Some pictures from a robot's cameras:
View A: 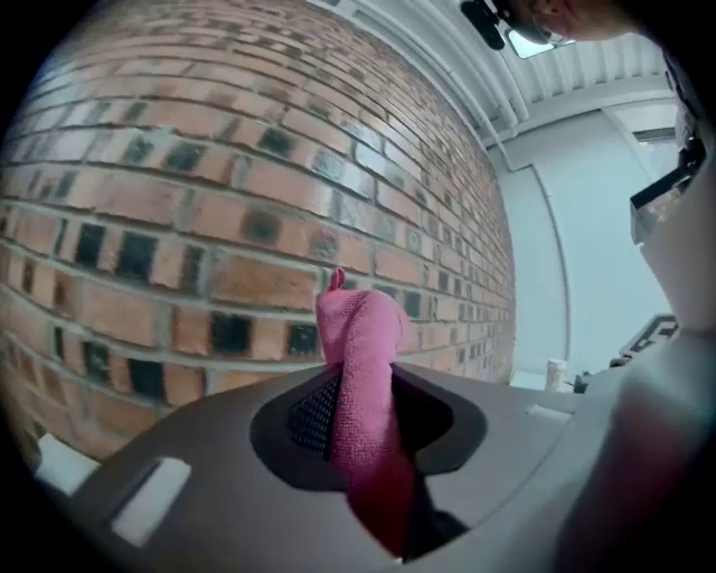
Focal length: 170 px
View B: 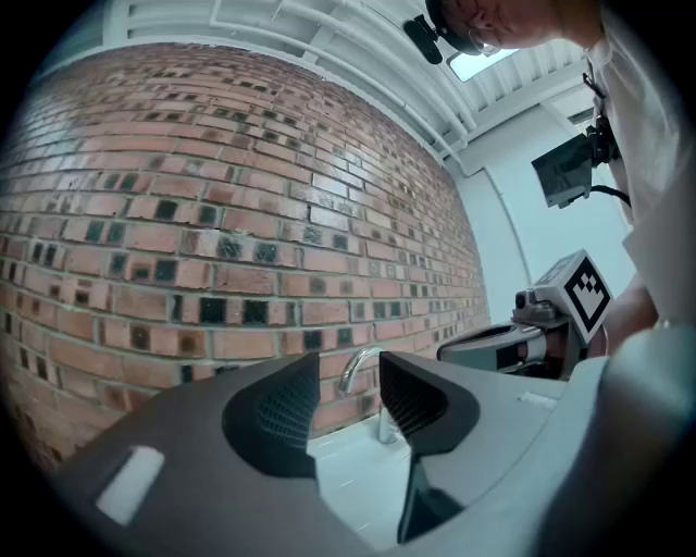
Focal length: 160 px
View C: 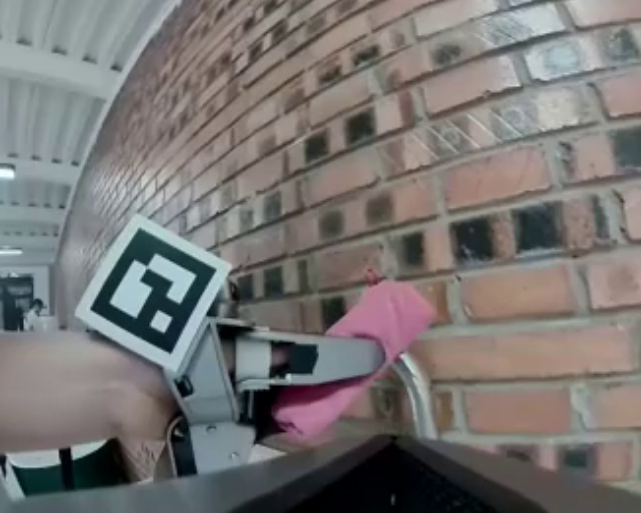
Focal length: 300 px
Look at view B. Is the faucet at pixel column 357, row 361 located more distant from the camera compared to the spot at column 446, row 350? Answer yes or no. Yes.
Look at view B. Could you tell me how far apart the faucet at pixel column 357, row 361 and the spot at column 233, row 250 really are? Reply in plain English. approx 12.5 inches
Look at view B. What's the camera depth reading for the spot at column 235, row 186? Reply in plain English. Somewhere near 11.7 inches.
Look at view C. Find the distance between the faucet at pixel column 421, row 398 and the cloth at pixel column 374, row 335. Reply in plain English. 3.1 inches
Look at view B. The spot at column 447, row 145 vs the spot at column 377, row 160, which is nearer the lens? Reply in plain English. Going with the spot at column 377, row 160.
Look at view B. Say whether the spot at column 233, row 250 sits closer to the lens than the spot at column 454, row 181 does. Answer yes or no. Yes.
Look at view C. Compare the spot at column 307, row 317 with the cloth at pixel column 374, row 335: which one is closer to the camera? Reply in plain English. Should be the cloth at pixel column 374, row 335.
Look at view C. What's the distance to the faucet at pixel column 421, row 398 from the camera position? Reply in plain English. That's 9.0 inches.
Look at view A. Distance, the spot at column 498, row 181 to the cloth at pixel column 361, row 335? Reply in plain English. Straight line: 72.2 inches.
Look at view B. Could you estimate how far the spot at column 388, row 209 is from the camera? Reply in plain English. Close to 23.2 inches.
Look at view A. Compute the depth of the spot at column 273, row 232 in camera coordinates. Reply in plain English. Close to 6.9 inches.
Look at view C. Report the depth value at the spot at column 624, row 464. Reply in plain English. The depth is 5.7 inches.
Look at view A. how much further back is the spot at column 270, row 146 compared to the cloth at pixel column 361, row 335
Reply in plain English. The spot at column 270, row 146 sits 2.9 inches further back.
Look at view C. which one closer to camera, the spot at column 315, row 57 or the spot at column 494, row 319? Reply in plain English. Closer: the spot at column 494, row 319
